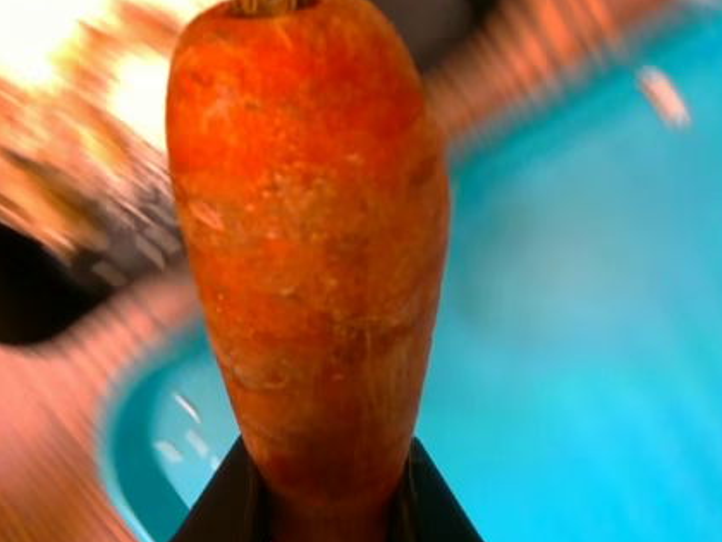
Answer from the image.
(1) Work out whether the point at (102, 529) or the point at (16, 157) is the more distant one.
Solution: point at (102, 529)
